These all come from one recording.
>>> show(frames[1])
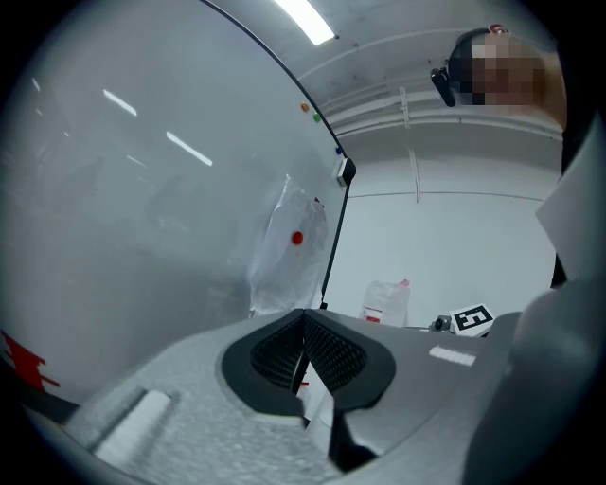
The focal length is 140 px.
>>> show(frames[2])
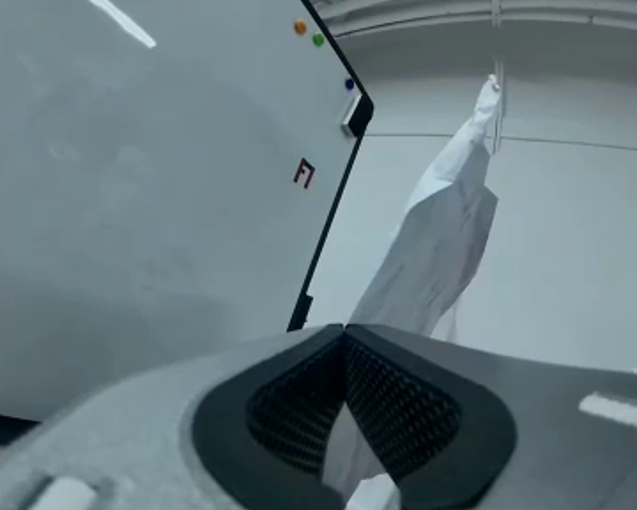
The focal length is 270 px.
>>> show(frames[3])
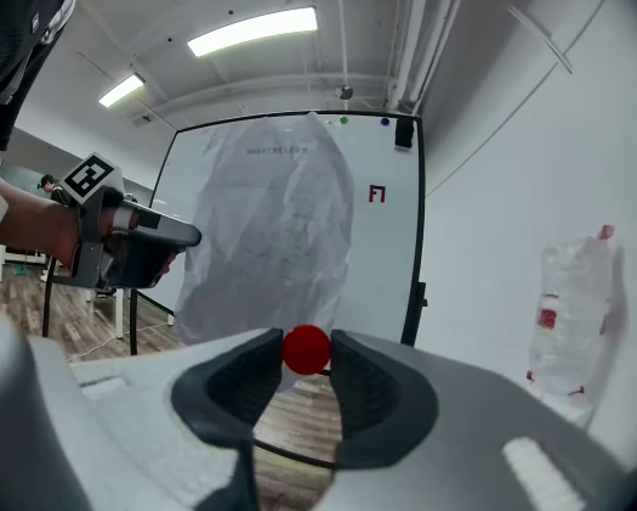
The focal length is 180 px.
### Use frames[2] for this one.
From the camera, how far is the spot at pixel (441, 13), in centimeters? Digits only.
102.8

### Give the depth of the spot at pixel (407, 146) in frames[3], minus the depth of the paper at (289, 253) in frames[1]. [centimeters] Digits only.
18.4

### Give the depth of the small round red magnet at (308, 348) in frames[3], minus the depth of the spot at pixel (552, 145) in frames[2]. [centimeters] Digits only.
-84.5

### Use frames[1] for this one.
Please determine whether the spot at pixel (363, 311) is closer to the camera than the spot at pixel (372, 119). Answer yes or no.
yes

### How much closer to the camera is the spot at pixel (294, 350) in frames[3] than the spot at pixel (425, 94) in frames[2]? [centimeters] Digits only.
132.7

